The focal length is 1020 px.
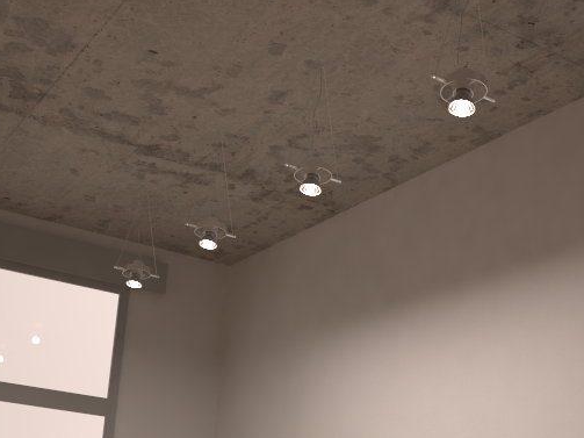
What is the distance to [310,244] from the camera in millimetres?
5349

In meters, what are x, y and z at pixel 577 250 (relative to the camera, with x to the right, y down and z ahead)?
(1.01, 0.11, 3.60)

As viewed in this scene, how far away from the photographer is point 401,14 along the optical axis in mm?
3401

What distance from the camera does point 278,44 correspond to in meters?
3.66

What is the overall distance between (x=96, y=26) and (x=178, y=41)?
27cm

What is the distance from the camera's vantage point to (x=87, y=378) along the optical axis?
218 inches

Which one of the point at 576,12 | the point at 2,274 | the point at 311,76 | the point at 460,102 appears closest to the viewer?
the point at 460,102

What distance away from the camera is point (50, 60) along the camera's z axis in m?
3.94

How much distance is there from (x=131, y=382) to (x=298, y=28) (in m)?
2.77

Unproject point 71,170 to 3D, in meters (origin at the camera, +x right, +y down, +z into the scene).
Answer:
(-1.02, -0.22, 4.94)

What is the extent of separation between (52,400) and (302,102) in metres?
2.34

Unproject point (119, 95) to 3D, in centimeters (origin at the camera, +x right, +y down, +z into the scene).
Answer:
(-67, -47, 416)

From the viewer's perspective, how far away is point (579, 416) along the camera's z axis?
3.37 meters

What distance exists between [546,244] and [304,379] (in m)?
1.72

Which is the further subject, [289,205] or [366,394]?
[289,205]

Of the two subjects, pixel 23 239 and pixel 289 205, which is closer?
pixel 289 205

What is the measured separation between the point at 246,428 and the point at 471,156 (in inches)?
81.9

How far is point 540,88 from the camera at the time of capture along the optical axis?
3.76m

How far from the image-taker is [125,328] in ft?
18.8

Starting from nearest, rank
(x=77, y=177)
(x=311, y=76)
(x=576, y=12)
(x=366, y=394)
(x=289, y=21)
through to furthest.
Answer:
(x=576, y=12) < (x=289, y=21) < (x=311, y=76) < (x=366, y=394) < (x=77, y=177)

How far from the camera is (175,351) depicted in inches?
230

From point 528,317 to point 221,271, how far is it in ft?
8.93
